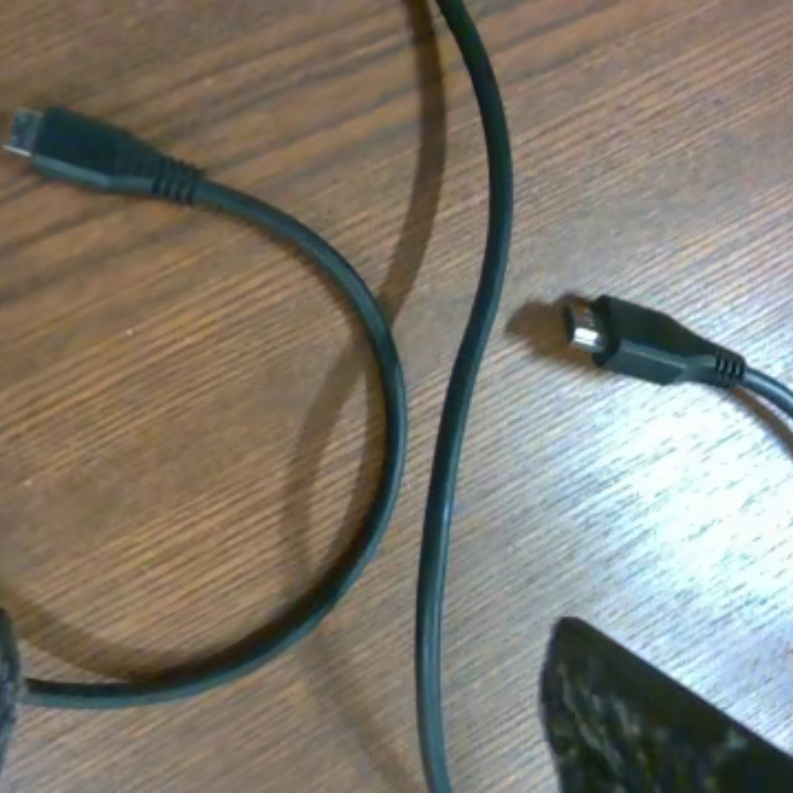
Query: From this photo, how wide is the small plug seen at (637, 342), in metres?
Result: Roughly 0.018 m.
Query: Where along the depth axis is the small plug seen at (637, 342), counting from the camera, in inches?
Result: The camera is 7.1 in from the small plug seen at (637, 342).
